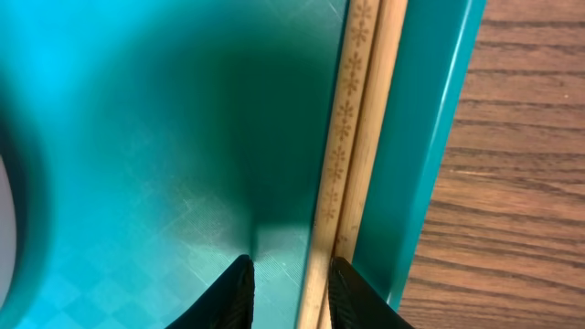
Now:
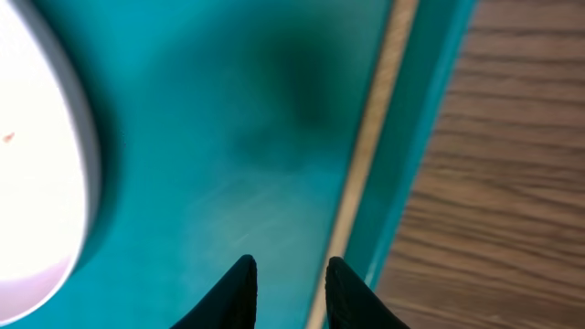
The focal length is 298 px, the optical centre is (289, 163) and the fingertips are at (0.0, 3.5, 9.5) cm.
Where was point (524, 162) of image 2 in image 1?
[561, 153]
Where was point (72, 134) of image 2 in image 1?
out of view
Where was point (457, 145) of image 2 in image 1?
[479, 137]
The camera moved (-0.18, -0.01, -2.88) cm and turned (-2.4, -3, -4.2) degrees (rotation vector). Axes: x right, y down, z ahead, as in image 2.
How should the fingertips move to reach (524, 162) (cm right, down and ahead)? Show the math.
In image 1: (561, 153)
Lens distortion: small
Without the rotation = (561, 153) rotated by (2.4, 3, 4.2) degrees = (592, 161)
Parallax in x = 592 - 524 = 68 px
Pixels from centre = 592 - 289 = 303 px
Depth = (focal length * move right - pixels from centre * move ahead) / parallax = (298 * (-0.18) - 303 * (-2.88)) / 68 = (-53.64 - (-872.64)) / 68 = 819 / 68 = 12.0 cm
Right of the camera = (x - centre x) * depth / focal length = (524 - 289) * 12.0 / 298 = 9.5 cm
Down from the camera = (y - centre y) * depth / focal length = (162 - 163) * 12.0 / 298 = 0.0 cm
From the fingertips = (right, down, depth) - fingertips = (9.5, 0.0, 12.0) - (0.0, 3.5, 9.5) = (9.5, -3.5, 2.5) cm
Is that point where the fingertips would close? no
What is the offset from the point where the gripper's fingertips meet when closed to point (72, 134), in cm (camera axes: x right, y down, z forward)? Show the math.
In image 1: out of view, so can't triangulate
Depth by eye ≈ 10.4 cm
Right of the camera = (x - centre x) * depth / focal length = (72 - 289) * 10.4 / 298 = -7.6 cm
Down from the camera = (y - centre y) * depth / focal length = (134 - 163) * 10.4 / 298 = -1.0 cm
From the fingertips = (right, down, depth) - fingertips = (-7.6, -1.0, 10.4) - (0.0, 3.5, 9.5) = (-7.6, -4.5, 0.9) cm
Is that point where the fingertips would close? no
